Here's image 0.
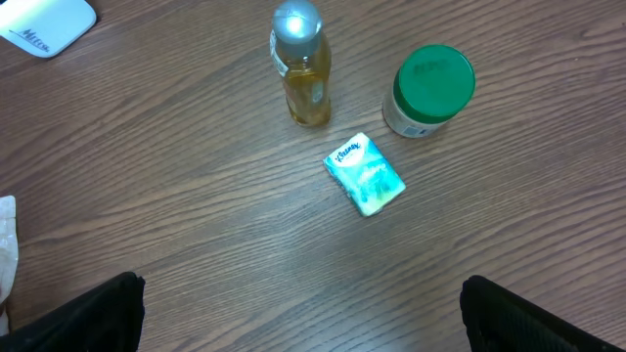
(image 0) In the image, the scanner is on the left.
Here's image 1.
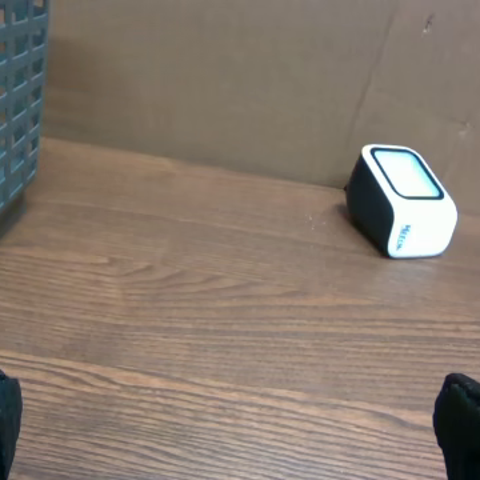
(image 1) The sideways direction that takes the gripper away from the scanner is left.
